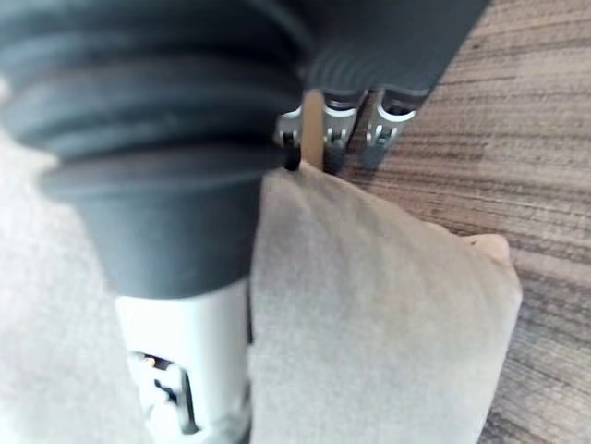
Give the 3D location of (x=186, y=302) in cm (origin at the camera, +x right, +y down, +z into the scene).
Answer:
(-2.2, 1.6, 6.1)

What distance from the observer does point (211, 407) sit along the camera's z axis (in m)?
0.071

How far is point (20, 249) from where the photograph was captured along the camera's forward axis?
0.252 feet

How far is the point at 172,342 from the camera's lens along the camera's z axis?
2.55 inches

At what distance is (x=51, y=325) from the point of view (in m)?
0.080

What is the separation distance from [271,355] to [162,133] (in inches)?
3.24

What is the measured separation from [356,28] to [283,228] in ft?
0.210

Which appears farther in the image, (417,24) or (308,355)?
(308,355)

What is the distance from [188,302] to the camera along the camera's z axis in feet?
0.201

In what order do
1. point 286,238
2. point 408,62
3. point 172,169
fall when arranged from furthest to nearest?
point 286,238 → point 408,62 → point 172,169

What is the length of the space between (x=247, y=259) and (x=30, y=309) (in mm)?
65

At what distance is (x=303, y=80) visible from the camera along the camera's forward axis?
6.3cm

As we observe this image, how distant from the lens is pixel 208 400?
0.230 feet

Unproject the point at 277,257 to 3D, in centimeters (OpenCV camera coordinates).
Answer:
(-0.4, 0.9, 10.3)

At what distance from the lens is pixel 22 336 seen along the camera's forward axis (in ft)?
0.245

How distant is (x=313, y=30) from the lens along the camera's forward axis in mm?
57

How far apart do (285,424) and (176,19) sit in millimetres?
120

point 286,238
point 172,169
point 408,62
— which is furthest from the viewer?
point 286,238

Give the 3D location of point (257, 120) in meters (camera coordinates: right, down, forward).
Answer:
(-0.006, -0.022, 0.056)

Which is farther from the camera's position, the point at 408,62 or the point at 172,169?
the point at 408,62

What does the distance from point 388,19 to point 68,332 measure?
12.1 cm
